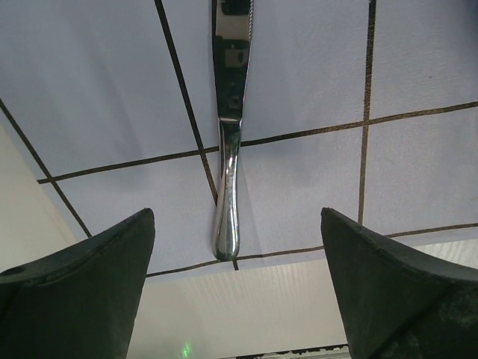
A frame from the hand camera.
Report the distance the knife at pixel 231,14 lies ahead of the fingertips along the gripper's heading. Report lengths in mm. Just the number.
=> 42
